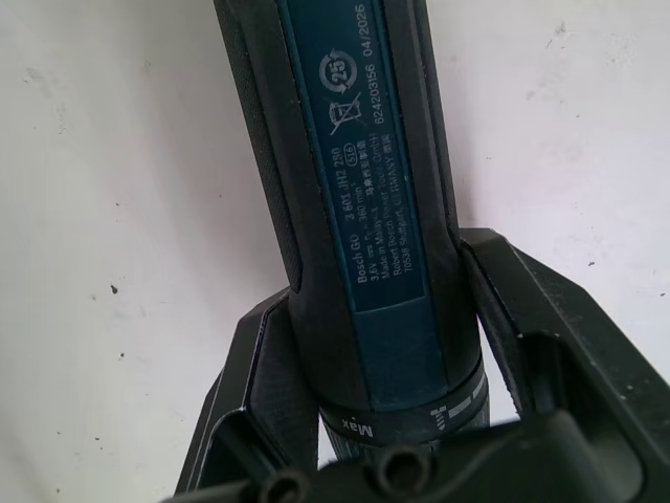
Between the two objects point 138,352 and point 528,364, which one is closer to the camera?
point 528,364

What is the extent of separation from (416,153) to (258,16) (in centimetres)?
3.2

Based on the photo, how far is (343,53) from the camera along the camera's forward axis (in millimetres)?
61

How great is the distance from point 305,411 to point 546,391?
0.044m

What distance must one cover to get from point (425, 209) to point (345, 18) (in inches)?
1.26

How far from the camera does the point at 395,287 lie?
71mm

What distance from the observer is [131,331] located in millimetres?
117

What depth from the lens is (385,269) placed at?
0.070 meters

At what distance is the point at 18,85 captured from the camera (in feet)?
0.299

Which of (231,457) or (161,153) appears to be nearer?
(231,457)

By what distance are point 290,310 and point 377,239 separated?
2.5 cm

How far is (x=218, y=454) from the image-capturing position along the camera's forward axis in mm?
60

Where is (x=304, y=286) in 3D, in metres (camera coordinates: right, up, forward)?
(-0.006, -0.007, 0.075)

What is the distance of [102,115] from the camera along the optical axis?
3.66 inches

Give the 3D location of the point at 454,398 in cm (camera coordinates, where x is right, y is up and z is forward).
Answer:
(2.3, -2.9, 7.9)

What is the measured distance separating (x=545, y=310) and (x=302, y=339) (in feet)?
0.142

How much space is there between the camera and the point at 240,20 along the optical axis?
6.4 centimetres

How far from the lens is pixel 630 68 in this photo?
0.302 ft

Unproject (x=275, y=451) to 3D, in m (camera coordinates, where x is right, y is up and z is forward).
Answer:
(-0.010, -0.033, 0.065)
